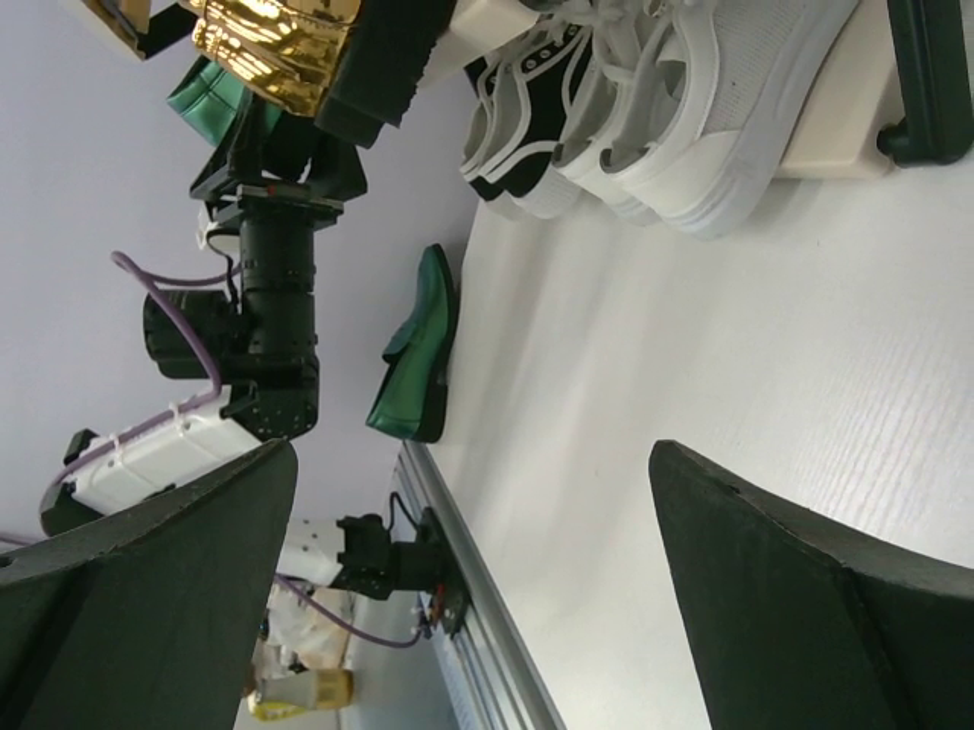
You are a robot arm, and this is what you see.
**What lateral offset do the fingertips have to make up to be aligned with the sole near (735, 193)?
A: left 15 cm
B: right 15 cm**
B

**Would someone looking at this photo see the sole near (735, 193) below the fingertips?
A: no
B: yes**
A

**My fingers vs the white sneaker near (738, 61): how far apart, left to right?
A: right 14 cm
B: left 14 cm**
A

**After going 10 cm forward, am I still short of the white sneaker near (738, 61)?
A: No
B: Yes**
B

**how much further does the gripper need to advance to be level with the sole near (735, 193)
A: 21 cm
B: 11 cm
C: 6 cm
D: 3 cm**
A

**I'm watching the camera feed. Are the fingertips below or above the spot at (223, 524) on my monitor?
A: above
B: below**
A

